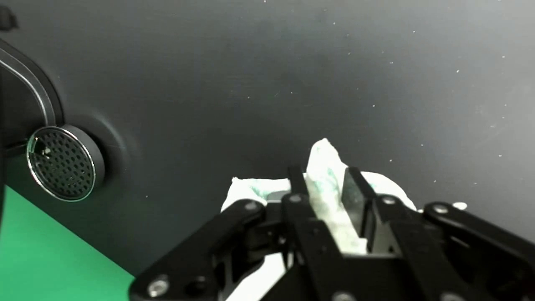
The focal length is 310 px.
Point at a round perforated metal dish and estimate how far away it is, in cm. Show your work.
Position in the image: (64, 163)
Edge pixels: (34, 132), (93, 188)
Apparent span = √((93 − 34)² + (188 − 132)²) = 81 px
Actual span ≈ 8.9 cm
Distance from the camera = focal length × actual span ÷ apparent span = 310 × 8.9 ÷ 81 = 34.1 cm
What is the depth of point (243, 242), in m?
0.12
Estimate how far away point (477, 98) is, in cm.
26.8
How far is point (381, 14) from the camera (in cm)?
26.4
